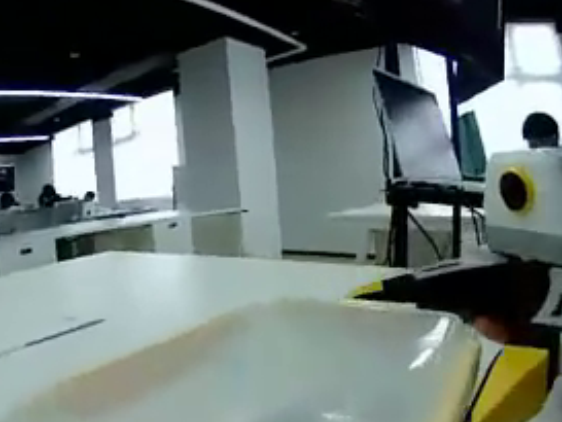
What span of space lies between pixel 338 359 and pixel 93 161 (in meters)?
6.362

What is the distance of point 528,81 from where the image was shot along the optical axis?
4073mm

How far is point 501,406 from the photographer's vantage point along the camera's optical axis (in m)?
0.126

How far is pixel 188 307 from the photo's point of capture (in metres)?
0.541

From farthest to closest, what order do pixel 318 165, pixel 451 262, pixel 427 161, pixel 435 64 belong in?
1. pixel 318 165
2. pixel 435 64
3. pixel 427 161
4. pixel 451 262

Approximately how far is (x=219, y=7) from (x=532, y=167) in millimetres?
3919

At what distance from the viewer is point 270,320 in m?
0.258

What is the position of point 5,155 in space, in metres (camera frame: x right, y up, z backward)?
(-4.225, 1.044, -5.789)

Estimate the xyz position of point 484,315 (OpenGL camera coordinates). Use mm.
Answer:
(133, -61, -253)

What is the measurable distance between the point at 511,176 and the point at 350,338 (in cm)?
13.4

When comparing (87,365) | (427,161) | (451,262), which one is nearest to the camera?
(451,262)

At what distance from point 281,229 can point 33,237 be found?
3.431 m

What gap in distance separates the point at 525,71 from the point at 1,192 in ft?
20.308

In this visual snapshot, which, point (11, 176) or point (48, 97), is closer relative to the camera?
point (11, 176)

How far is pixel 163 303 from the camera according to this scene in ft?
1.857

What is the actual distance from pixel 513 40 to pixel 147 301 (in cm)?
497.3

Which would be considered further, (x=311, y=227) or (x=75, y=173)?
(x=75, y=173)

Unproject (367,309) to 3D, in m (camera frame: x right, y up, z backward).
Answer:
(0.049, -0.054, -0.237)

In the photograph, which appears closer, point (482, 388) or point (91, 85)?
point (482, 388)

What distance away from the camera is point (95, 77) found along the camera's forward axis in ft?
16.580

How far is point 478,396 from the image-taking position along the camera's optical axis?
13.4 cm

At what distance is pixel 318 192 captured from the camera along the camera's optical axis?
515.1 centimetres

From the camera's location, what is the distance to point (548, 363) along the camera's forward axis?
0.139 m
